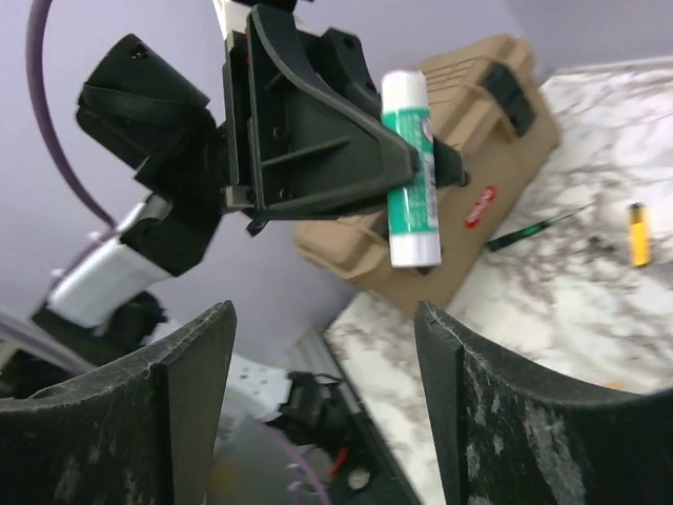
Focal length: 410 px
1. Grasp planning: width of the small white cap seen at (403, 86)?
0.7 inches
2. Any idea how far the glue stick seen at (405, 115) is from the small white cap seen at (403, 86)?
0.4 inches
